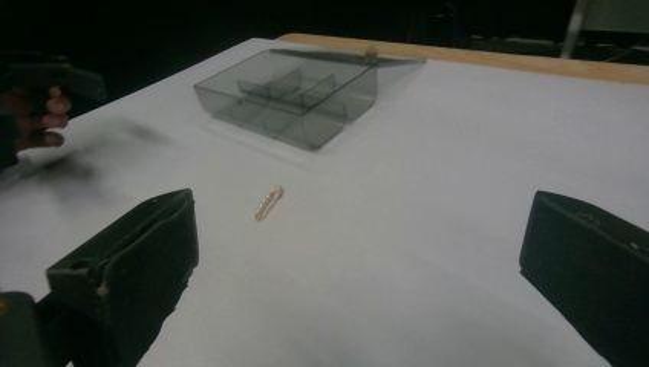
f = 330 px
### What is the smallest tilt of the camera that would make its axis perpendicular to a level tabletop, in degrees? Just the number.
50

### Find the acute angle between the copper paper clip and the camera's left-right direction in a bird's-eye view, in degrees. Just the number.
69

